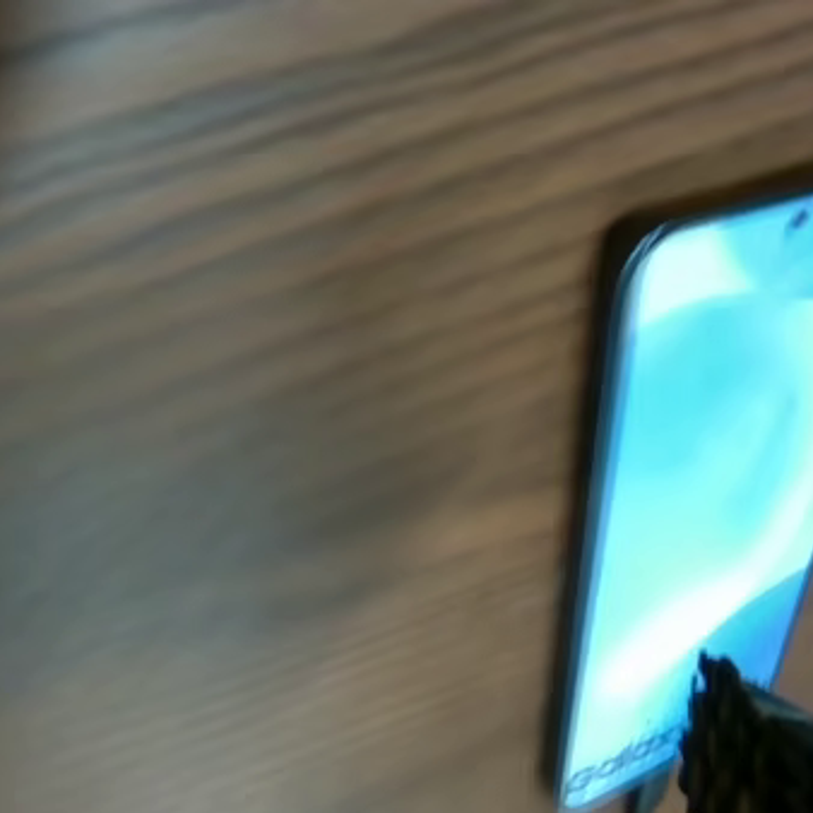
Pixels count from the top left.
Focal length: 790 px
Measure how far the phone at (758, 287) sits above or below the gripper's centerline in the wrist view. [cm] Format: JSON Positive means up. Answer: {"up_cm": 3.5}
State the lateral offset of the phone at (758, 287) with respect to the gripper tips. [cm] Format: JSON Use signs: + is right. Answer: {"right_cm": 7.8}
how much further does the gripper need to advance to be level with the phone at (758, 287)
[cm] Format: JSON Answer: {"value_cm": 6.4}
